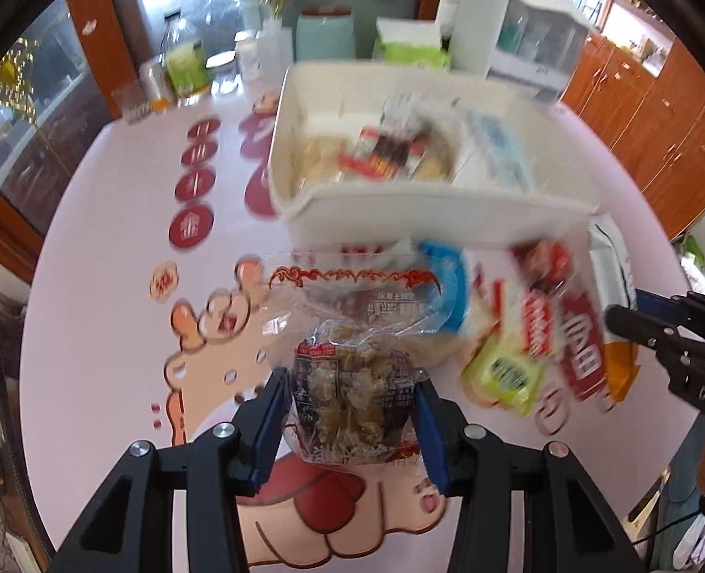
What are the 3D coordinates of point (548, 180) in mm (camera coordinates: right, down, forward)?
(235, -131, 279)

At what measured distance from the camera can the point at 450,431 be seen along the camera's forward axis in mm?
73

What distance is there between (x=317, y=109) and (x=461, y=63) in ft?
1.123

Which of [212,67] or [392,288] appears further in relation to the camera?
[212,67]

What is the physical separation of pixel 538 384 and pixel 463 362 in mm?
82

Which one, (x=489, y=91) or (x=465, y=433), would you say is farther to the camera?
(x=489, y=91)

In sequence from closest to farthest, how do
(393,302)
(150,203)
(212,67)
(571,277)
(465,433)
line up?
1. (465,433)
2. (393,302)
3. (571,277)
4. (150,203)
5. (212,67)

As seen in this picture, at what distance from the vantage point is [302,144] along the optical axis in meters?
0.301

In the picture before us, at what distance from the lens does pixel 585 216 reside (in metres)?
0.216

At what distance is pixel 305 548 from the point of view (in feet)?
0.514

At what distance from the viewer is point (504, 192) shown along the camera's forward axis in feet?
0.646

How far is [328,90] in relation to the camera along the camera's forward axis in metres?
0.322

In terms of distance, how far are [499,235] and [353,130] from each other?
0.229 m

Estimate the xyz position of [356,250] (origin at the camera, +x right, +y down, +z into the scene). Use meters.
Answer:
(0.004, -0.033, 0.270)

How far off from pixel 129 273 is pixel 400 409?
0.995 feet

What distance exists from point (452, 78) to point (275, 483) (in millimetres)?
487

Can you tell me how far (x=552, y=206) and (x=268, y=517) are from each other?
1.135 ft

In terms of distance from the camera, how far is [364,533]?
16.5 cm

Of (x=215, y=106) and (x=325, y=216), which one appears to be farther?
(x=215, y=106)

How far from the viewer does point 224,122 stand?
14.24 inches

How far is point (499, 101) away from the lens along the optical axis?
324mm

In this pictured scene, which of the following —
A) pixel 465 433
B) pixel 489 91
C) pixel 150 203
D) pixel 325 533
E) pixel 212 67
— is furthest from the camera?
pixel 212 67

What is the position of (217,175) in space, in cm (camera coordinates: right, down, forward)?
(-16.1, -13.6, 30.9)
